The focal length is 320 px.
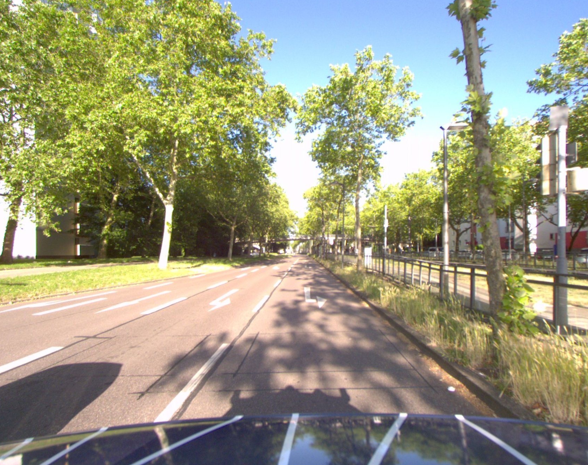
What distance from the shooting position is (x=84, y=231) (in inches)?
1397

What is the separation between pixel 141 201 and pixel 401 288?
123 feet

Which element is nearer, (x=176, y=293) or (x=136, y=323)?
(x=136, y=323)

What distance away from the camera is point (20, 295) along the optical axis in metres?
11.5

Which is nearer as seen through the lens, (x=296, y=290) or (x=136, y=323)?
(x=136, y=323)

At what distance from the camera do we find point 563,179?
5.50 meters

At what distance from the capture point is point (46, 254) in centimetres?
3647

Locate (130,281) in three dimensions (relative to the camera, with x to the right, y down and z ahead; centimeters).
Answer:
(-888, 264, 1702)

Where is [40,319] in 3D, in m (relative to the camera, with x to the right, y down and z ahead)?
(-6.92, 2.37, 8.55)

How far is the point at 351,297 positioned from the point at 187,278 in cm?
1375

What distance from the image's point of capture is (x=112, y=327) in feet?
24.9

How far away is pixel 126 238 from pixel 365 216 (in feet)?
149

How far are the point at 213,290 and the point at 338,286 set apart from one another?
18.5 feet

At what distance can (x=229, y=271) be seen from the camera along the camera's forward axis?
27.7m

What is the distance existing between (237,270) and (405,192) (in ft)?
80.5

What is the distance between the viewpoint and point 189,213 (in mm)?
48692

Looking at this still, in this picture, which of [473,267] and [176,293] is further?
[473,267]

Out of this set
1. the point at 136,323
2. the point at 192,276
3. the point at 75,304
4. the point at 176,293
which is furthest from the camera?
the point at 192,276

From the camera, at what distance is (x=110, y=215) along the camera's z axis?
32168 mm

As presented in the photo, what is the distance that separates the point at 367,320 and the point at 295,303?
3374 mm

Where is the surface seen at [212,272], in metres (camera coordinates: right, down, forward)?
(-6.67, 3.29, 25.68)

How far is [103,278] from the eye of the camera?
54.4 ft

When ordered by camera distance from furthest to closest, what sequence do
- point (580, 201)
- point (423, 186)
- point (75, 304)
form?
1. point (423, 186)
2. point (75, 304)
3. point (580, 201)
